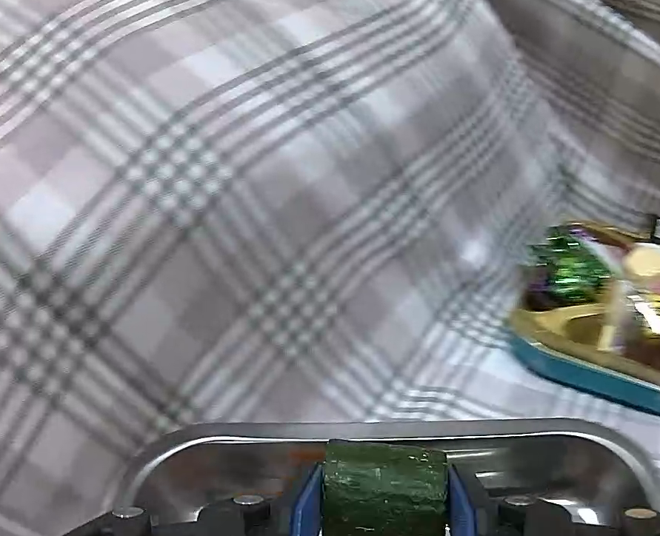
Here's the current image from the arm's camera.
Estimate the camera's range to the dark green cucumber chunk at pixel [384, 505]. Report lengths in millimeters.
About 126 mm.
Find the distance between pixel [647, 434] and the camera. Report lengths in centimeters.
About 27.4 cm.
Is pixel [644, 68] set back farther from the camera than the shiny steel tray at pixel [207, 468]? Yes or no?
Yes.
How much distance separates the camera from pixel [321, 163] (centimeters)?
About 29.8 cm.
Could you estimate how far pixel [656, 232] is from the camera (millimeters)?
About 422 mm.
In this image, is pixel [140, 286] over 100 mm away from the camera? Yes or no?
Yes.
